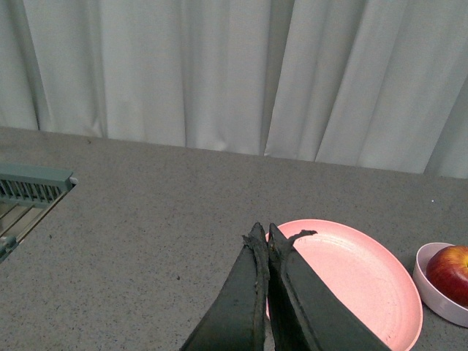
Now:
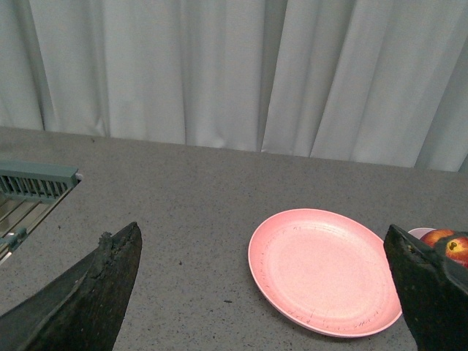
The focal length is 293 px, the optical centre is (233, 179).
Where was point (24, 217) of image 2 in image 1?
[17, 221]
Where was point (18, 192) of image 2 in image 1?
[10, 196]
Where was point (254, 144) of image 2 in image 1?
[257, 147]
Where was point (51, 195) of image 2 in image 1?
[45, 199]
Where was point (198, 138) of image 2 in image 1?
[199, 140]
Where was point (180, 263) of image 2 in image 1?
[178, 278]
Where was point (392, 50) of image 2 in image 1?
[404, 51]
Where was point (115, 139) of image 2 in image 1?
[113, 140]
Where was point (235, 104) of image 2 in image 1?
[237, 105]
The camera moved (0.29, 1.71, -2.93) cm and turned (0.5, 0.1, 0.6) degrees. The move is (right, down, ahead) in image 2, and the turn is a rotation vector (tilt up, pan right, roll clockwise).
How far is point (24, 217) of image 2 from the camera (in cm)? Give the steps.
In image 1: (17, 221)
Lens distortion: small
With the camera's turn undone = (17, 221) rotated by (-0.5, -0.1, -0.6) degrees = (16, 226)
Parallax in y = 226 - 217 = 9 px, too small to triangulate
Estimated depth ~ 61.1 cm
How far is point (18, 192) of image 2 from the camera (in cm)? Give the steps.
In image 1: (10, 196)
Lens distortion: small
With the camera's turn undone = (10, 196) rotated by (-0.5, -0.1, -0.6) degrees = (9, 201)
Parallax in x = 9 - 18 = -9 px, too small to triangulate
Estimated depth ~ 67.0 cm
